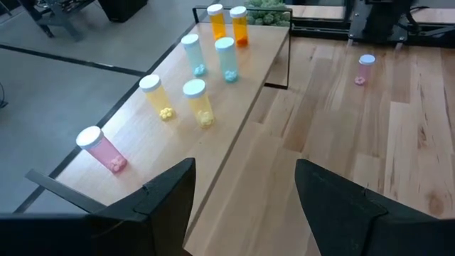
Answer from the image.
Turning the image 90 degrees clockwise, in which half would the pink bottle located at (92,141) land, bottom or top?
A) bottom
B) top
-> B)
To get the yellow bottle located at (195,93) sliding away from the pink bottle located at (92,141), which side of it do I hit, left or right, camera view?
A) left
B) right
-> A)
